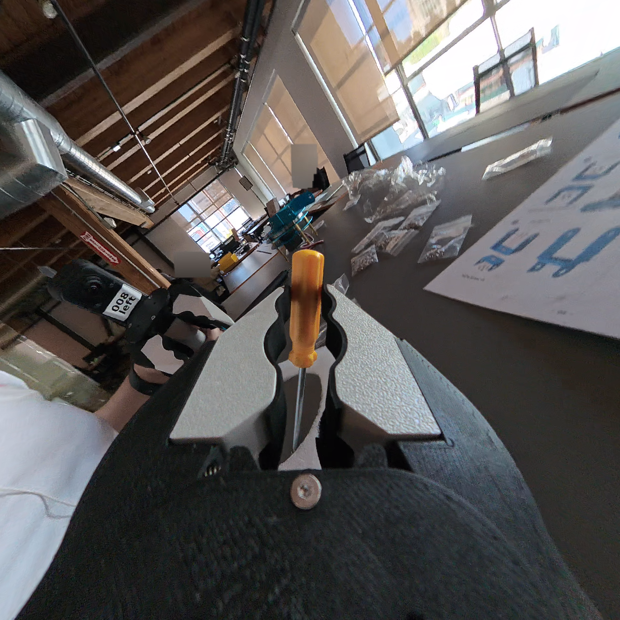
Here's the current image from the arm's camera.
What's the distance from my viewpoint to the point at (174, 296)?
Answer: 30.4 cm.
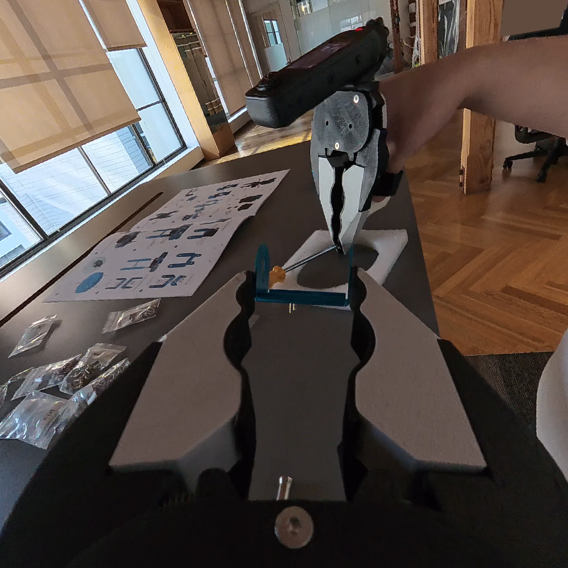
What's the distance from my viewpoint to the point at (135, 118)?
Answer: 510.5 cm.
